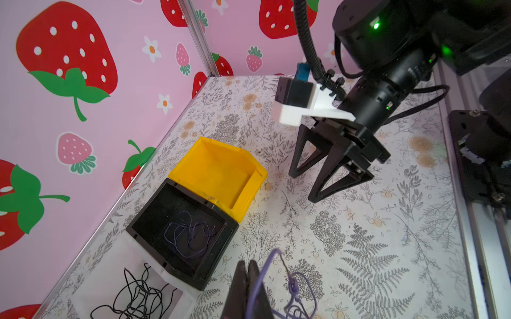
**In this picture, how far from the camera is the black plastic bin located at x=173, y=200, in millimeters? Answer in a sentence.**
The black plastic bin located at x=173, y=200 lies at roughly 403 mm from the camera.

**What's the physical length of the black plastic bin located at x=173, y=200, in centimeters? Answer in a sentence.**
Measured along its longest side, the black plastic bin located at x=173, y=200 is about 18.4 cm.

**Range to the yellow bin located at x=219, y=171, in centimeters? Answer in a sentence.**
The z-distance from the camera to the yellow bin located at x=219, y=171 is 45.2 cm.

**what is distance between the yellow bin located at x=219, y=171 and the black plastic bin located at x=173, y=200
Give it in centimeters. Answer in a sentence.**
In the real scene, the yellow bin located at x=219, y=171 and the black plastic bin located at x=173, y=200 are separated by 12.2 cm, point to point.

